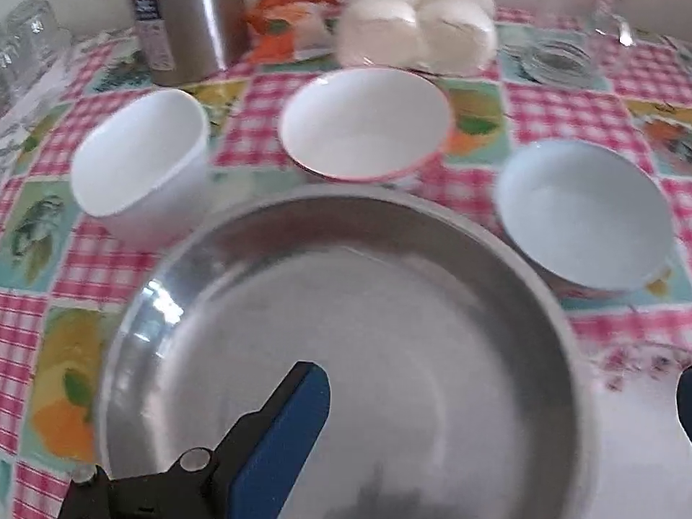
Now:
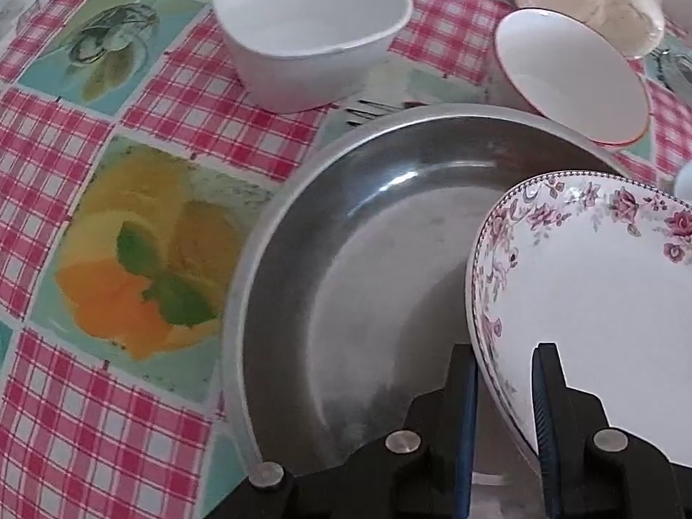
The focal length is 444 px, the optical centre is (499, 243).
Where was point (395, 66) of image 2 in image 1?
[235, 177]
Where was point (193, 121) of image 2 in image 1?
[97, 279]
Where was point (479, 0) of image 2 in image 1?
hidden
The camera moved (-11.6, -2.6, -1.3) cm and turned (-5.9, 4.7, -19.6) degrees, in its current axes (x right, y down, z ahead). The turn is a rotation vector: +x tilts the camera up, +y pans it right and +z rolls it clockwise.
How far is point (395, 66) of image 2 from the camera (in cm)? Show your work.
In image 1: (235, 177)
Lens distortion: too large to triangulate
Depth by eye: about 27.6 cm
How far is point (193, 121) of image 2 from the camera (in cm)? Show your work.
In image 1: (97, 279)
Lens distortion: too large to triangulate
Depth by eye: about 20.1 cm
